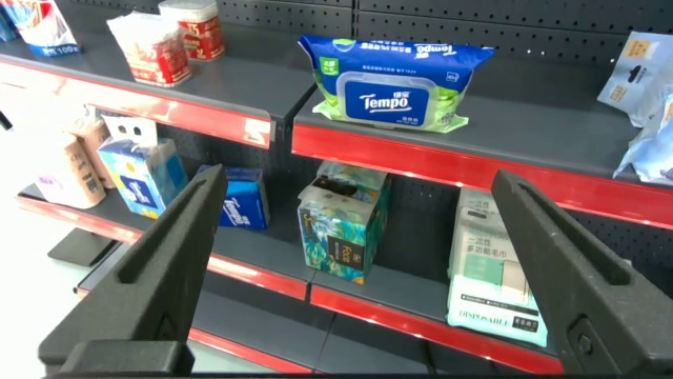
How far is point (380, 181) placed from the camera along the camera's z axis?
0.640m

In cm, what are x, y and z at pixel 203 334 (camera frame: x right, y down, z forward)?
(-36.8, 37.7, 94.0)

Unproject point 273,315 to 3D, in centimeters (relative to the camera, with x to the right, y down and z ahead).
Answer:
(-18.0, 33.5, 97.1)

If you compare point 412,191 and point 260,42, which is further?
point 412,191

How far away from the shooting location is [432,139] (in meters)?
0.397

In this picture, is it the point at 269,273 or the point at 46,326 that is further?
the point at 46,326

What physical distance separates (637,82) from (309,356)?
0.849 metres

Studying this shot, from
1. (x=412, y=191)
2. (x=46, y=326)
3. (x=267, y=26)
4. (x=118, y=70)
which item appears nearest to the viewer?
(x=118, y=70)

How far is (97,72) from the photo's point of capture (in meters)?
0.520

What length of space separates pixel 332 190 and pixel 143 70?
0.339 m

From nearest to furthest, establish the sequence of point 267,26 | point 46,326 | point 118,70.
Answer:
point 118,70, point 267,26, point 46,326

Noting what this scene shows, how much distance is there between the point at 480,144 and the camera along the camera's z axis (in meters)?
0.391

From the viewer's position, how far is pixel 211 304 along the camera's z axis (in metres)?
0.995

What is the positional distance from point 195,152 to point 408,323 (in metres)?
0.698

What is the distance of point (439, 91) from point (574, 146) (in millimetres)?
172

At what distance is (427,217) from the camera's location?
0.811 meters

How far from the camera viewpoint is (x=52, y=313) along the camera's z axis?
1.170 m

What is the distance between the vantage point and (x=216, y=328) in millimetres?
945

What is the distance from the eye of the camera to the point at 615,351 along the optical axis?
2.76 inches

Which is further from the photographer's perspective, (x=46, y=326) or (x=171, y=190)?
(x=46, y=326)

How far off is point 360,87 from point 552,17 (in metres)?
0.358

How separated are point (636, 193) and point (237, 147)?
0.782 metres

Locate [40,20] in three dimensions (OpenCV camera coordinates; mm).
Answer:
(-464, -274, 535)
